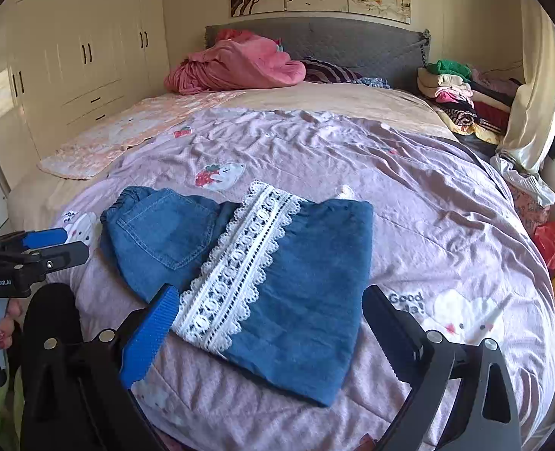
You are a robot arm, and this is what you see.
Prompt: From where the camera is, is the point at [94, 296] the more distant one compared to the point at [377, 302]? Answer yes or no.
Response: Yes.

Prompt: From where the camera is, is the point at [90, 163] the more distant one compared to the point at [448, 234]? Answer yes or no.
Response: Yes.

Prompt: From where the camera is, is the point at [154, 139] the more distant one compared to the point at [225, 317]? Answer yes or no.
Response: Yes.

